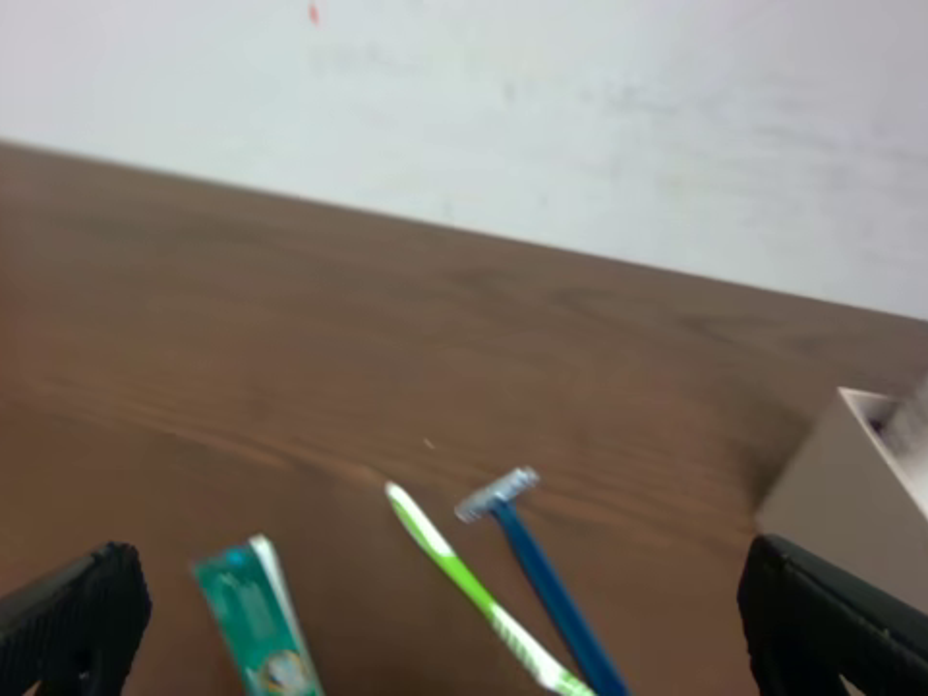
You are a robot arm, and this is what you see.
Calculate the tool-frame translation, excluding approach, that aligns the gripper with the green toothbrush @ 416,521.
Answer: 5 mm left; 133 mm down
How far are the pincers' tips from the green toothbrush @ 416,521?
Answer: 209 mm
